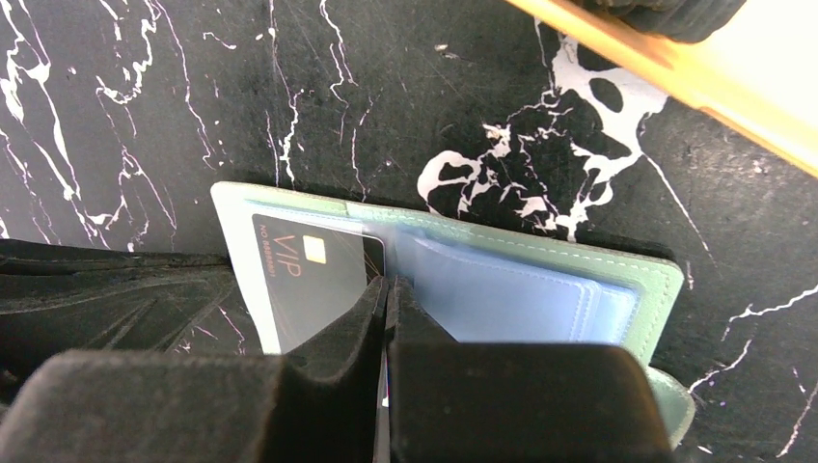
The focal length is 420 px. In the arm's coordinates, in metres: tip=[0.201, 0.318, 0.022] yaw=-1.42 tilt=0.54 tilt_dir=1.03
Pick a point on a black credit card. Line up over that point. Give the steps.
Black credit card: pixel (322, 262)
Where the gripper would land: (397, 273)
Offset right in the picture: about -0.027 m
Offset up in the picture: about 0.004 m
Picture right, in the arm's axes = (cos(yaw), sin(yaw)) = (cos(-1.42), sin(-1.42)) = (0.150, -0.989)
Picture up, in the arm's axes = (-sin(yaw), cos(yaw)) = (0.989, 0.150)
Move = offset right * picture right + offset up * picture up = -0.027 * (0.150, -0.989) + 0.004 * (0.989, 0.150) = (0.000, 0.027) m
New position = tip + move = (0.201, 0.318) + (0.000, 0.027) = (0.201, 0.345) m
Length of the move = sqrt(0.000^2 + 0.027^2) = 0.027 m
Lined up before moving (within 0.02 m)? 0.027 >= 0.02, so no
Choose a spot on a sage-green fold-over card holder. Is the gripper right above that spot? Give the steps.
Sage-green fold-over card holder: pixel (620, 286)
Where the gripper would land: (397, 273)
Offset right in the picture: about 0.071 m
Offset up in the picture: about 0.021 m (as if seen from straight overhead; perspective puts the point's pixel below the landing spot)
Picture right, in the arm's axes = (cos(yaw), sin(yaw)) = (cos(-1.42), sin(-1.42)) = (0.150, -0.989)
Picture up, in the arm's axes = (-sin(yaw), cos(yaw)) = (0.989, 0.150)
Move = offset right * picture right + offset up * picture up = 0.071 * (0.150, -0.989) + 0.021 * (0.989, 0.150) = (0.031, -0.067) m
New position = tip + move = (0.201, 0.318) + (0.031, -0.067) = (0.232, 0.251) m
Length of the move = sqrt(0.031^2 + (-0.067)^2) = 0.074 m
Lined up (within 0.02 m)? 0.074 >= 0.02, so no
